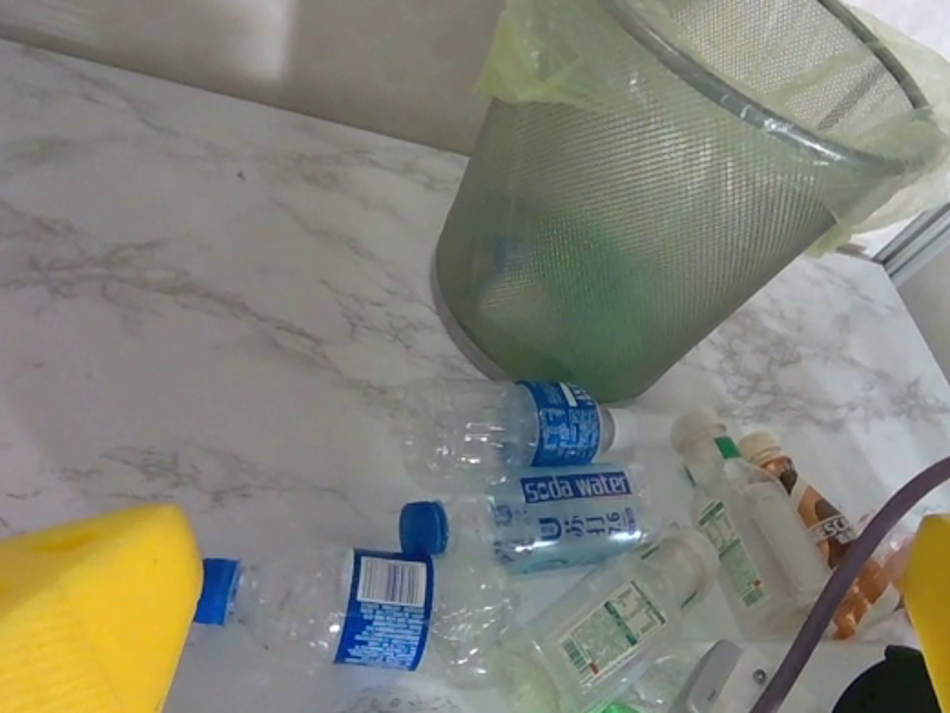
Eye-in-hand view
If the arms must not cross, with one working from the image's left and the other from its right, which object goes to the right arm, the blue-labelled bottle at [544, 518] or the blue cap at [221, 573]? The blue-labelled bottle
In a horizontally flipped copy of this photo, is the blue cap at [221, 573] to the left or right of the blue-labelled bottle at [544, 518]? Right
